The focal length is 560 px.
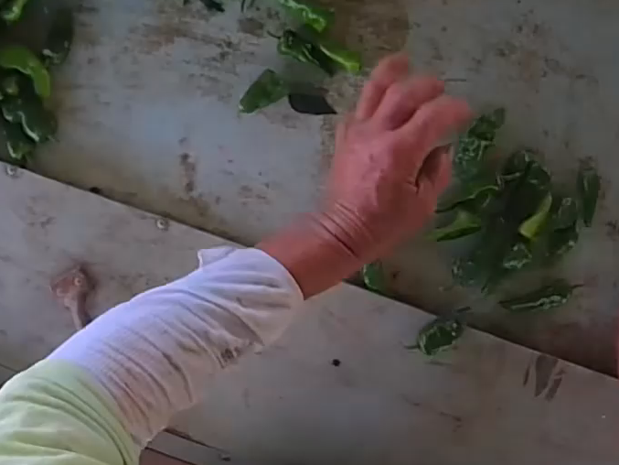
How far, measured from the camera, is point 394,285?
0.485 metres

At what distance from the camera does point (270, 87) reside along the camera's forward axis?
0.438m

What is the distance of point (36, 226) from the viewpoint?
0.450 metres

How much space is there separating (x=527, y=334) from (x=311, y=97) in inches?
11.65

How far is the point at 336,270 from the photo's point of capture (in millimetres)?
367

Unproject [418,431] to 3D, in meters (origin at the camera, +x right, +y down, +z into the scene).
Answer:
(0.107, 0.183, 0.496)

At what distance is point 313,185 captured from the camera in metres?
0.473

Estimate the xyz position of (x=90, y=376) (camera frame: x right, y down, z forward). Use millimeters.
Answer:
(-117, 79, 280)

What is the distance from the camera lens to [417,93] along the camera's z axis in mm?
380

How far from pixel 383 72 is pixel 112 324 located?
9.87 inches

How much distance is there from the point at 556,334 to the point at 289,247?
0.306 metres

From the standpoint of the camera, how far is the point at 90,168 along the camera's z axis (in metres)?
0.470

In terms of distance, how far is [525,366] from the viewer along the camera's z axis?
0.491m

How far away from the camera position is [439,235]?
0.475 meters

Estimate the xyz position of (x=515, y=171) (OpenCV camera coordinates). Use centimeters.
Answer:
(18.0, -5.2, 46.2)
